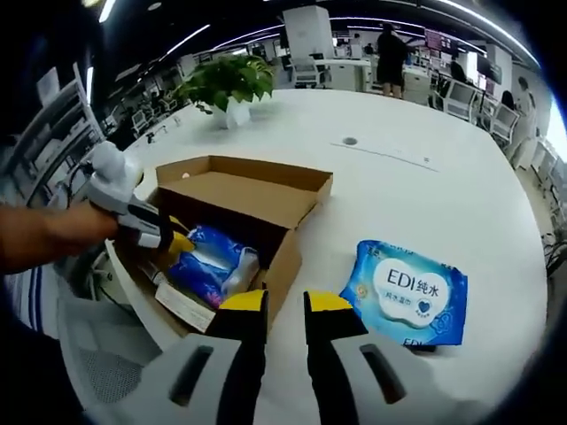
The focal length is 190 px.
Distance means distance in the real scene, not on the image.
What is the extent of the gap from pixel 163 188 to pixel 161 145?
0.681 meters

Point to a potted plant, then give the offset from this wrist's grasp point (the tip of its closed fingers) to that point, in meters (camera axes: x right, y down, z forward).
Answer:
(227, 84), offset (-0.201, -0.472, 0.374)

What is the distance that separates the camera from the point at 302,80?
8.964 ft

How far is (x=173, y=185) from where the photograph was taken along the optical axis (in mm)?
313

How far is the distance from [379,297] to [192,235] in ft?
0.885

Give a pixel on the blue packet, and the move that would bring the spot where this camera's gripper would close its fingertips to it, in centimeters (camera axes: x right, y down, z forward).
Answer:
(208, 258), offset (-11.5, 1.2, 10.8)

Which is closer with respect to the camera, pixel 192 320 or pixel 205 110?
pixel 192 320

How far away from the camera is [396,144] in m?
0.417

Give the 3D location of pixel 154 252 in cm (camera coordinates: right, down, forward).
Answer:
(-23.6, 8.0, 27.5)

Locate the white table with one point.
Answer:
(398, 187)

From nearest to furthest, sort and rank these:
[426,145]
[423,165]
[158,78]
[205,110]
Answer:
1. [423,165]
2. [426,145]
3. [205,110]
4. [158,78]

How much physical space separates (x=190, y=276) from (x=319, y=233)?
0.201 metres

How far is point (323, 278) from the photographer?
235mm

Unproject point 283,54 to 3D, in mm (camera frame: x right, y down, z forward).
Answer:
(-32, -4692, 4215)

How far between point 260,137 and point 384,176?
1.262 ft

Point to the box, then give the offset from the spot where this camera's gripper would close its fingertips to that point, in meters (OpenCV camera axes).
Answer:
(281,258), offset (-0.014, -0.008, 0.049)

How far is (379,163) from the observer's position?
0.375m

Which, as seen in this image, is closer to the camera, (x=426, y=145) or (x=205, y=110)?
(x=426, y=145)

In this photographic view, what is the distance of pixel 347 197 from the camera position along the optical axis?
325 mm

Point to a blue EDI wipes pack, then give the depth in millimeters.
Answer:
(407,292), 163 millimeters

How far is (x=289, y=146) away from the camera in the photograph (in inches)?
18.90

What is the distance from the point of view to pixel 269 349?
18.2cm
